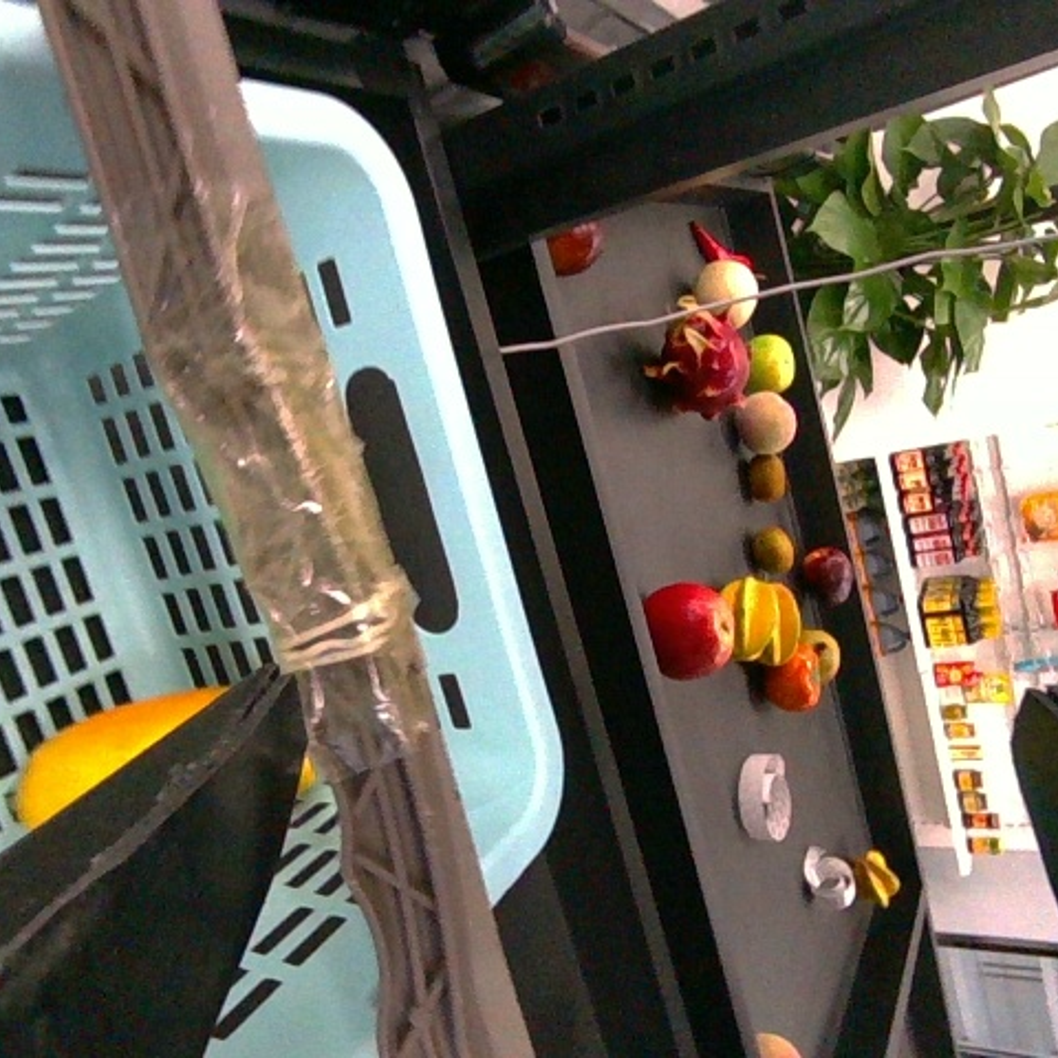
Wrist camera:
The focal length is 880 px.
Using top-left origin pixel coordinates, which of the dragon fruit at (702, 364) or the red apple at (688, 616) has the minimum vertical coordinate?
The dragon fruit
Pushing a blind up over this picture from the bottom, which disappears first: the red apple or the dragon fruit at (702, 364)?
The red apple
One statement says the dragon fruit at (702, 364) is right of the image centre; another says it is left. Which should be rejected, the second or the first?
The second
